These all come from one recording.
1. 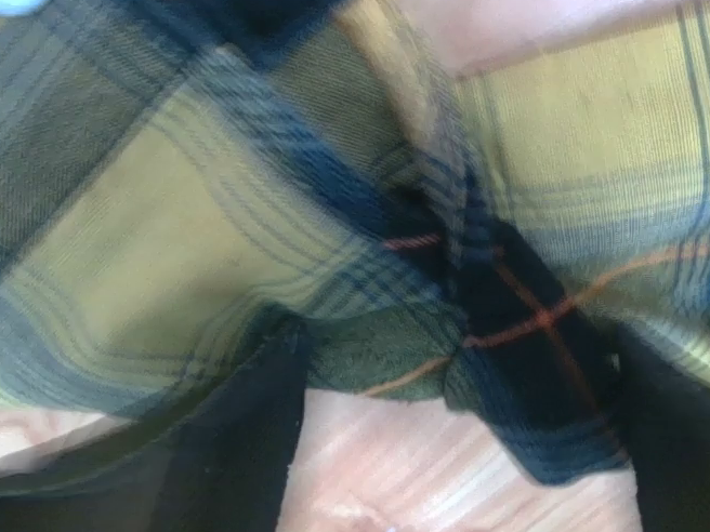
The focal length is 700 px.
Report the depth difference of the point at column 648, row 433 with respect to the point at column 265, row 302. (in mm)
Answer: -34 millimetres
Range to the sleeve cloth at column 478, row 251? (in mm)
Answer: 133 millimetres
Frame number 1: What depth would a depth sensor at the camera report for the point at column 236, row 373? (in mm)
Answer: 111 millimetres
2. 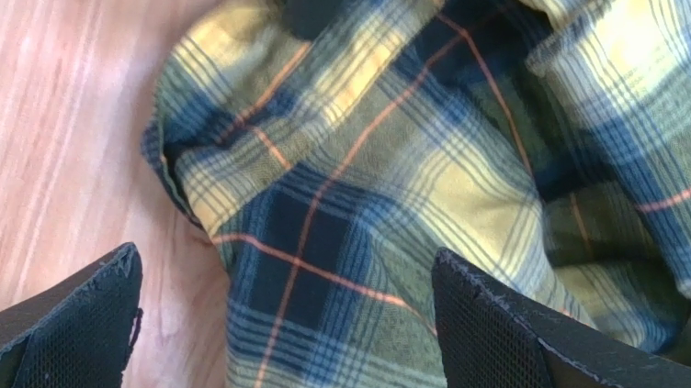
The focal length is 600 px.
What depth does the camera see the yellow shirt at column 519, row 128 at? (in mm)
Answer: 281 millimetres
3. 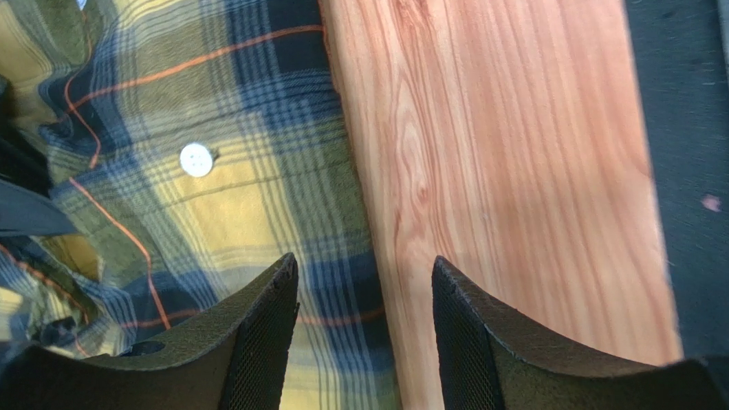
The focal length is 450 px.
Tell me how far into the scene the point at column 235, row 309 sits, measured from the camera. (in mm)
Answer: 98 millimetres
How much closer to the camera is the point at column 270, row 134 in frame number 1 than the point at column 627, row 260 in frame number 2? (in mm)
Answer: 164 millimetres
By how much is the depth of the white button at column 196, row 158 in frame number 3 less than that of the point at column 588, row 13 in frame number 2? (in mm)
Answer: 69 millimetres
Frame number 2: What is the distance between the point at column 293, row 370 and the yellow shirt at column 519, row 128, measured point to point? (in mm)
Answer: 152 millimetres
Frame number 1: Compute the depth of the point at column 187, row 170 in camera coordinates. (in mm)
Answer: 132 millimetres
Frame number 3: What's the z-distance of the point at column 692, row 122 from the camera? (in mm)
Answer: 127 millimetres
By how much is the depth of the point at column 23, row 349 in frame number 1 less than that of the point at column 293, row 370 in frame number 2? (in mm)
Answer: 61 millimetres
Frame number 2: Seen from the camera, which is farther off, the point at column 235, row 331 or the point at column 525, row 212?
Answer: The point at column 525, row 212
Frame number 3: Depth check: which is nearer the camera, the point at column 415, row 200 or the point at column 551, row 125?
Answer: The point at column 551, row 125
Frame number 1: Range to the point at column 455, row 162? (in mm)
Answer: 128 millimetres
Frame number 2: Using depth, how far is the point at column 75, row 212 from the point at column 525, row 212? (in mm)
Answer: 175 millimetres
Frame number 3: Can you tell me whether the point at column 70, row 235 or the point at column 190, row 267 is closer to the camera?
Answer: The point at column 190, row 267
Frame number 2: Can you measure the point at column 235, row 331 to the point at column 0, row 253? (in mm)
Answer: 90 millimetres
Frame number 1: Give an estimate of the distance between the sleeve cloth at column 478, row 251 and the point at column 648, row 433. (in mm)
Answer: 45 millimetres
